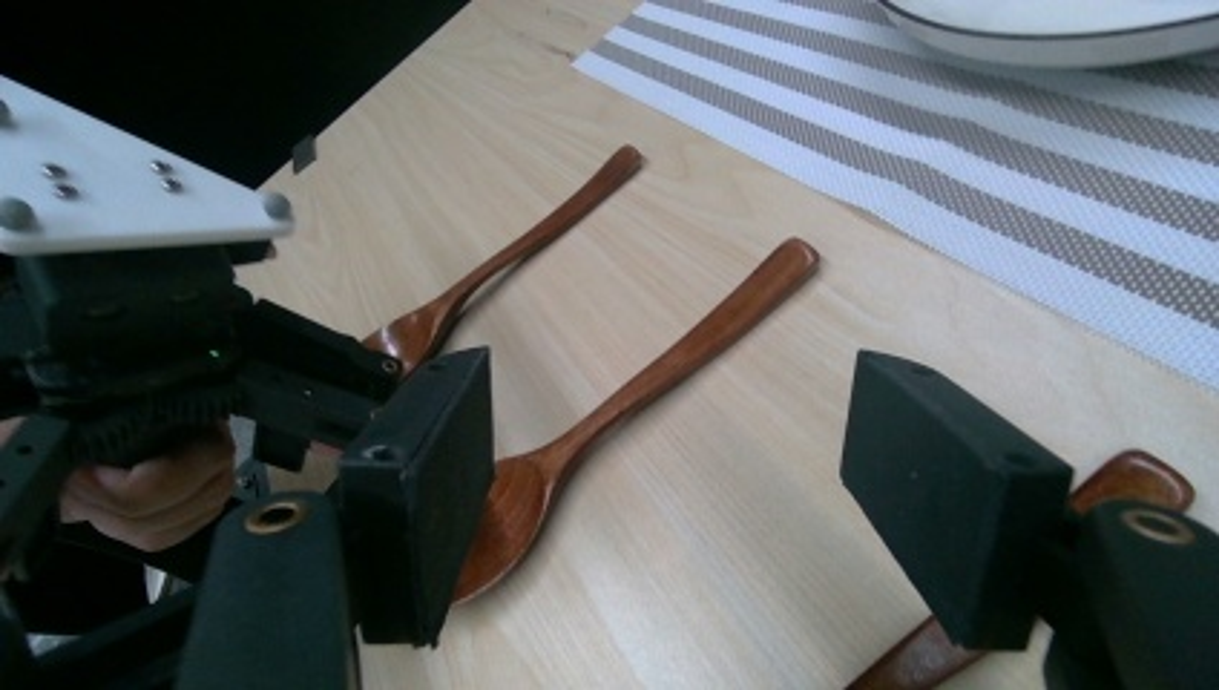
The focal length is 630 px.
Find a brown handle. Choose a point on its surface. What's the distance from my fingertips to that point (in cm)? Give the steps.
Where the fingertips would meet: at (657, 381), depth ≈ 11.2 cm
Brown handle: at (789, 265), depth ≈ 21.1 cm
Forward = object depth − fingertip depth = 21.1 − 11.2 = 9.9 cm
Right of the fingertips ≈ 5.2 cm
Down from the fingertips ≈ -3.3 cm
Total distance = √(forward² + right² + down²) = √(9.9² + 5.2² + (-3.3)²) = 11.7 cm
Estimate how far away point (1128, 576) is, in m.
0.056
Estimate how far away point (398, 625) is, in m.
0.072
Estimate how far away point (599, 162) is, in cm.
30.6
